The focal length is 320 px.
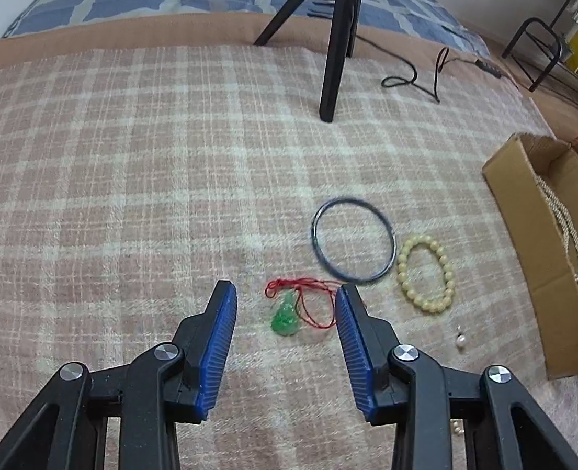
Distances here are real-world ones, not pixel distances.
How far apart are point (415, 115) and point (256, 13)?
25.1 centimetres

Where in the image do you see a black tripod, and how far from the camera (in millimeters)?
(334, 52), 262 millimeters

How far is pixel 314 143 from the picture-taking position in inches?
10.81

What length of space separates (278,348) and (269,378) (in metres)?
0.020

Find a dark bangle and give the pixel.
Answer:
[318,245]

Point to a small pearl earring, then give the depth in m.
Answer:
(460, 340), 0.218 m

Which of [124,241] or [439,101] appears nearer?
[124,241]

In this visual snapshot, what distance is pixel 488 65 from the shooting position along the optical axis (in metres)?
0.459

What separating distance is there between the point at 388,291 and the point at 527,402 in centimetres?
17.4

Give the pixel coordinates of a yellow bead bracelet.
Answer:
(402, 272)

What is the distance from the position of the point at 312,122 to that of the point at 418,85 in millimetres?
189

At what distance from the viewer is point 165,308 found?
187 mm

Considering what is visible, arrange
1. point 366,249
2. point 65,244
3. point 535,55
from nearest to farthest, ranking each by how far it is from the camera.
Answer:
point 65,244 → point 366,249 → point 535,55

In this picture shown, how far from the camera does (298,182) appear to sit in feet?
0.828

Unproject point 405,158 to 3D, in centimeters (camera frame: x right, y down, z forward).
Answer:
(11.3, -7.2, 29.2)

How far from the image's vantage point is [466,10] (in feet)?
4.422

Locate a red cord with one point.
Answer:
[299,283]

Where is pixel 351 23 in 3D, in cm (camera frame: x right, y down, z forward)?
(5.8, -19.1, 24.5)

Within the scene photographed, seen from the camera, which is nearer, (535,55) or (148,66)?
(148,66)

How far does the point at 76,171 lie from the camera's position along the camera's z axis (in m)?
0.210

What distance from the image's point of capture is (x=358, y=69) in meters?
0.346

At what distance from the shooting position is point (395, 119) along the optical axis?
31.7 centimetres
